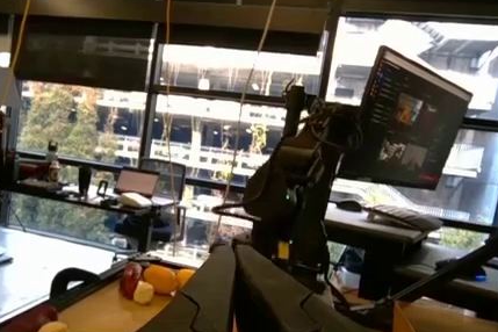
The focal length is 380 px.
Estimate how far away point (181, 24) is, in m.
3.274
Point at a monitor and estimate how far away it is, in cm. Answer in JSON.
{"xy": [415, 103], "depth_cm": 108.4}
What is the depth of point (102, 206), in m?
2.140
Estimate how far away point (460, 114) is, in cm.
126.2
